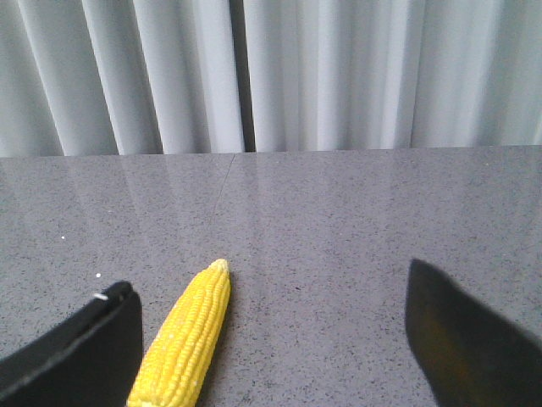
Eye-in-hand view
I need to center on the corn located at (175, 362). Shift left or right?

left

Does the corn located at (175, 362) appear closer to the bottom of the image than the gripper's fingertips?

yes

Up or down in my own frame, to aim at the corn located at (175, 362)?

down

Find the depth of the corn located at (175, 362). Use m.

about 0.320 m

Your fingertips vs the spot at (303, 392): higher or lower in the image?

higher

